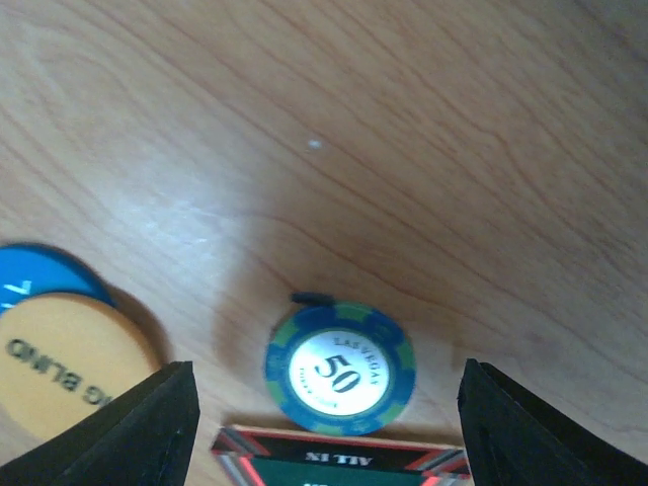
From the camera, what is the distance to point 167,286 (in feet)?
0.342

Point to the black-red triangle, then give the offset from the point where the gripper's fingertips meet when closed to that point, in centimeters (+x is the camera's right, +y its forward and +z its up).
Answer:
[339,460], offset (0.3, 1.6, -2.8)

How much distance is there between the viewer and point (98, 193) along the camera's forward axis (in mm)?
99

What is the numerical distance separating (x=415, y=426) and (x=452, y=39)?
98 millimetres

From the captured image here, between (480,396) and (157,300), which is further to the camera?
(157,300)

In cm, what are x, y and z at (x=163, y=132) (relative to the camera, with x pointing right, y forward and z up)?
(-3.8, 9.3, 2.6)

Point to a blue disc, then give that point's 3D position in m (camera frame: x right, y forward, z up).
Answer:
(41, 265), at (-0.074, 0.103, -0.006)

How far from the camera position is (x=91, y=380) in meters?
0.106

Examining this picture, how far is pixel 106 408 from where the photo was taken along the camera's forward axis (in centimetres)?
6.7

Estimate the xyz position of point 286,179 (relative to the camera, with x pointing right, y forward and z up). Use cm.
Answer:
(-0.9, 9.4, 1.5)

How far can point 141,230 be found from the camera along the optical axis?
0.100 m

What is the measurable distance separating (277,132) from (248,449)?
3.41 inches

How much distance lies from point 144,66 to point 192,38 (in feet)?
0.043

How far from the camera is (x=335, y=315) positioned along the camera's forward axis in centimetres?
10.0

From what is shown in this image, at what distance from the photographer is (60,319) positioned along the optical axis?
10.2cm

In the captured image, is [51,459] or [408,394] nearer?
[51,459]

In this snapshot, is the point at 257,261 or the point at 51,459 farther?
the point at 257,261

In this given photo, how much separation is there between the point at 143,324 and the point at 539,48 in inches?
4.58

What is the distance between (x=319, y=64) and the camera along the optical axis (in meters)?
0.086
